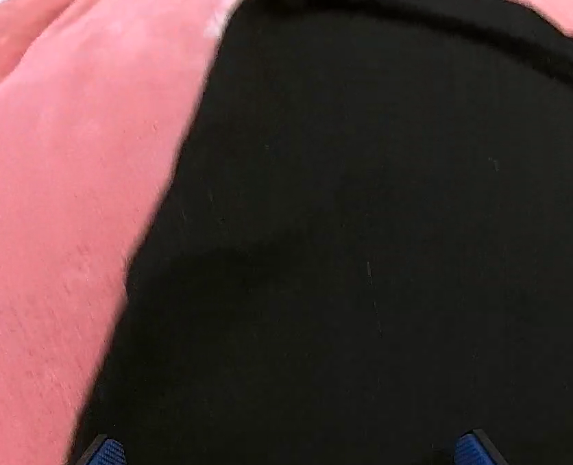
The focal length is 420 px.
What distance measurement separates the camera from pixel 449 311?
0.422 feet

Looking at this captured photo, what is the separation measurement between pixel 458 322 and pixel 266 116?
11.0cm

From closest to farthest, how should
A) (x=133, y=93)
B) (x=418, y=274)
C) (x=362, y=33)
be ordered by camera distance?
(x=418, y=274)
(x=133, y=93)
(x=362, y=33)

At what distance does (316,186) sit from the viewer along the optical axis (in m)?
0.151

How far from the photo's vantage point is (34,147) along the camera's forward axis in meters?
0.170

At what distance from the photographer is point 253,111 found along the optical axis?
0.569 ft

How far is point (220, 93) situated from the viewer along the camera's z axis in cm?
18.3

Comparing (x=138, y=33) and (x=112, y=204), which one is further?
(x=138, y=33)

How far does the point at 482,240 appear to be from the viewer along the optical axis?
5.76 inches

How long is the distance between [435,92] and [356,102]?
1.91 inches

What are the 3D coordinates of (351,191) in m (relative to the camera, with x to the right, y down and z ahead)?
(0.023, -0.015, 0.152)

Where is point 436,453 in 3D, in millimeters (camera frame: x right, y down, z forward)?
(44, 62, 104)

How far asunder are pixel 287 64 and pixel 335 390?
151mm

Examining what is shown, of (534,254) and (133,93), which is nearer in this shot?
(534,254)

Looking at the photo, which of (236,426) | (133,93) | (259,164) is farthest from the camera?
(133,93)

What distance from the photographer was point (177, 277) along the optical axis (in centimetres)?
12.9

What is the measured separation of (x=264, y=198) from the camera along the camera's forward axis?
147mm

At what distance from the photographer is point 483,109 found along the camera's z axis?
19.8 cm

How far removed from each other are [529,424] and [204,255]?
12.1 centimetres

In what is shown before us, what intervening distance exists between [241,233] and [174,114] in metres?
0.078

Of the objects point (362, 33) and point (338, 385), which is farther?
point (362, 33)

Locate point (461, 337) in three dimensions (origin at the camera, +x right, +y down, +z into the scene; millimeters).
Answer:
(57, 32, 124)

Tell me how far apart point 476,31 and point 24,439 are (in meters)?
0.341
